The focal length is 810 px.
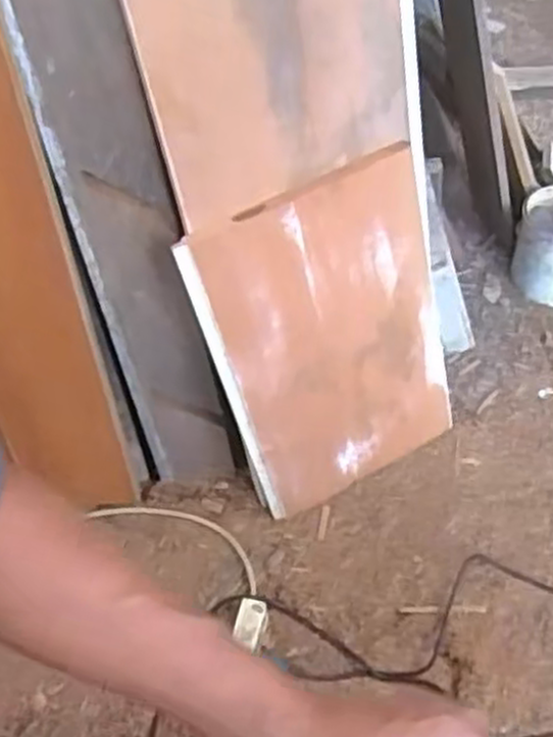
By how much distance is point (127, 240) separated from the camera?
1.079 metres

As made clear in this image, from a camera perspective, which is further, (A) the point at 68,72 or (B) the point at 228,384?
(B) the point at 228,384

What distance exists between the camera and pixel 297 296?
1142 millimetres

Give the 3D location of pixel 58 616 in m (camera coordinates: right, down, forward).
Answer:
(-0.112, 0.128, 0.436)

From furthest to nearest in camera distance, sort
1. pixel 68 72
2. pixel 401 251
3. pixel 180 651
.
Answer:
pixel 401 251 → pixel 68 72 → pixel 180 651

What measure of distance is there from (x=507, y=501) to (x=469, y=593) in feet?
0.592

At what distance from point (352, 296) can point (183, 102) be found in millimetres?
387

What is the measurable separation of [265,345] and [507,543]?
54.0cm

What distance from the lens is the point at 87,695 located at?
125.1 cm

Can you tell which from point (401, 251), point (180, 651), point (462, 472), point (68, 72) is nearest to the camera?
point (180, 651)

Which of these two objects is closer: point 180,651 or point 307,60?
point 180,651

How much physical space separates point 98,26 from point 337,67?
0.289 meters

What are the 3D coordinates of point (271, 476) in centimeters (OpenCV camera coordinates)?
(-0.6, 17.1, 131.7)

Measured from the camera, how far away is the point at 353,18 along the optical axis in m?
0.954

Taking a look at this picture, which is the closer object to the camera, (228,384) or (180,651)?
(180,651)

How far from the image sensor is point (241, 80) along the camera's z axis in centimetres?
95.1

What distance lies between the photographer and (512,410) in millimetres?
1478

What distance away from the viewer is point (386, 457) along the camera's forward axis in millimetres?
1402

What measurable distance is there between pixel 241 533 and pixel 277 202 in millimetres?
596

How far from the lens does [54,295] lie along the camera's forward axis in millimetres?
1118

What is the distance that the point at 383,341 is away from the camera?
4.125ft

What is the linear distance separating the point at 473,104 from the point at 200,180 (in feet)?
2.979

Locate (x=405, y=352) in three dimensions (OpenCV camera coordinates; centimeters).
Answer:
(20.8, -2.7, 129.0)
